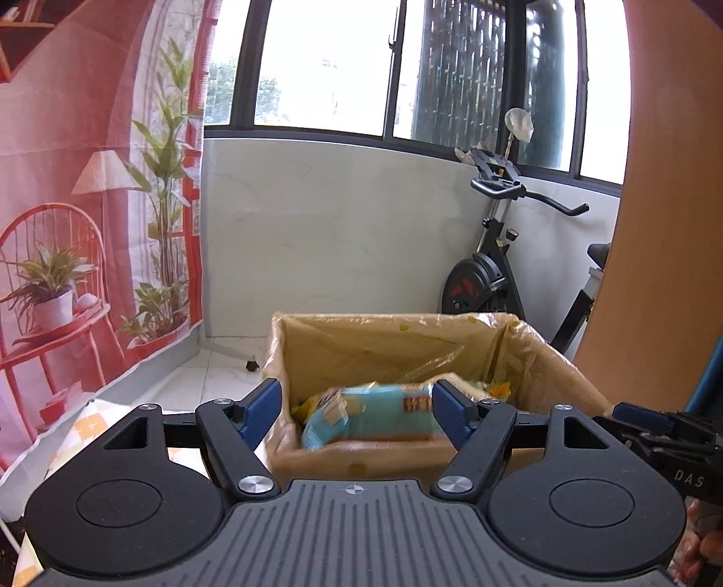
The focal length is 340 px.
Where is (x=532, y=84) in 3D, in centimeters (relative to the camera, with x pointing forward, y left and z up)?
(147.2, -107.7, 134.1)

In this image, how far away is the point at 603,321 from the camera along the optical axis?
55.9 cm

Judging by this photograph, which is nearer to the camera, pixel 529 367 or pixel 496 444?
pixel 496 444

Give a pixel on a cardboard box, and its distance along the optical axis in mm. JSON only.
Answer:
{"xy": [533, 361], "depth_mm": 304}

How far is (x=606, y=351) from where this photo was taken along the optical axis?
54.9cm

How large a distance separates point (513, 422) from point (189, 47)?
144.5 cm

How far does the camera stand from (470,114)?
168.8 centimetres

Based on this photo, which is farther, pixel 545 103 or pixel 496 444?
pixel 545 103

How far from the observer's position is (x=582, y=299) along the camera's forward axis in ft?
2.782

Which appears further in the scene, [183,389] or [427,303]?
[427,303]

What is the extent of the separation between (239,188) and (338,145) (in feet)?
1.594

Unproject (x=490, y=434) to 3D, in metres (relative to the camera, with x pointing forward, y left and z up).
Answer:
(0.079, -0.036, -0.033)

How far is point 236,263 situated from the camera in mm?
1478

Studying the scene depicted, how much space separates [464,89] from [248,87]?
1226 millimetres

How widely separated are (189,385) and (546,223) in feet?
5.430

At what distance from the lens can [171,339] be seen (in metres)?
1.151

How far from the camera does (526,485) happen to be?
0.056 metres

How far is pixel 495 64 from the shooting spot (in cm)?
155.5

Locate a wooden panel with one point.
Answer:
(668,225)
